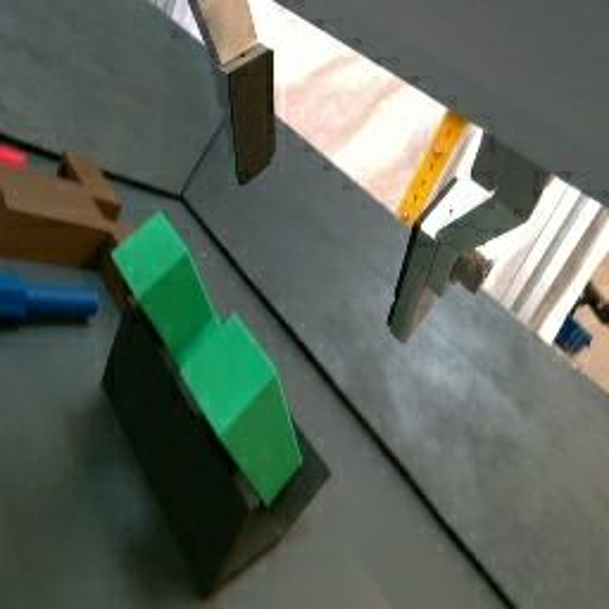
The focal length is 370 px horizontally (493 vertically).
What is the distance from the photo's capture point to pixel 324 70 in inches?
24.59

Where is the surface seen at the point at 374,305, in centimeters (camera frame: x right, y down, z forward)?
(9.1, -0.1, 44.1)

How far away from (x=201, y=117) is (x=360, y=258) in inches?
12.18

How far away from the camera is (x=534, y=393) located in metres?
0.381

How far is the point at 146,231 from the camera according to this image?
0.633 ft

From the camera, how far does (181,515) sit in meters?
0.185

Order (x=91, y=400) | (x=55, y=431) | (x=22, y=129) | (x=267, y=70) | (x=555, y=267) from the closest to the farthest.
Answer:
(x=267, y=70), (x=55, y=431), (x=91, y=400), (x=22, y=129), (x=555, y=267)

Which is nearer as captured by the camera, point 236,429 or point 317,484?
point 236,429

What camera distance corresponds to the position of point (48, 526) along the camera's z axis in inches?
6.27

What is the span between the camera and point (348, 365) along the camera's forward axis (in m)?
0.410

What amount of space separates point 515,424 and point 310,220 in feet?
0.987

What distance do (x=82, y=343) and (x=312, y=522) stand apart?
0.177 metres

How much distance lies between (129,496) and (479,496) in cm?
30.2

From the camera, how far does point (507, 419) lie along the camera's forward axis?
1.218ft

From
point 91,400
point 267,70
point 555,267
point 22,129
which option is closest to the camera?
point 267,70

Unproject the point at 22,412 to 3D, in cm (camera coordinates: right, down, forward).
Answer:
(-14.0, 4.0, 18.8)

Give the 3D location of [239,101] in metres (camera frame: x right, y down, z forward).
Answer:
(-0.022, -0.058, 0.139)

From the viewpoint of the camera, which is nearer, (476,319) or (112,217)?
(112,217)

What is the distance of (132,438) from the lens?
21.1cm

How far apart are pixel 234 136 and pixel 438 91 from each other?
0.096 m

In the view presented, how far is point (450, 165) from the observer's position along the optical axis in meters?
0.540

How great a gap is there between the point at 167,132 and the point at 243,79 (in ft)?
1.450
